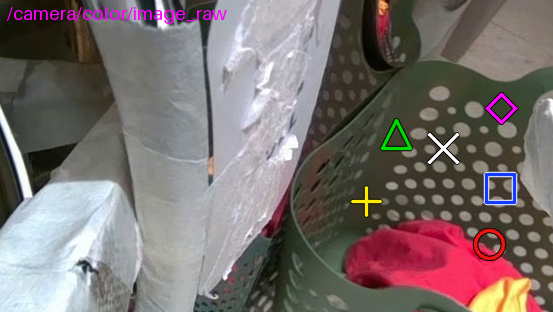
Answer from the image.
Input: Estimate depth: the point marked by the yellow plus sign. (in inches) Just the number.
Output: 26.1
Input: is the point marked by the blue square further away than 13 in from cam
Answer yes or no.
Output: yes
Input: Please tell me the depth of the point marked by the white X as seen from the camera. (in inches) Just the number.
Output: 23.3
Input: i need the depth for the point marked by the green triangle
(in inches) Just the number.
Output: 23.9
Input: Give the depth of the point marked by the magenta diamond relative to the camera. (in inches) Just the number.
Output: 21.1
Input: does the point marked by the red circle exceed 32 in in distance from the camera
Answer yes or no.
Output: no
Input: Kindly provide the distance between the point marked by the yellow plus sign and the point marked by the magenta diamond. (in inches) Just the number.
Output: 7.6
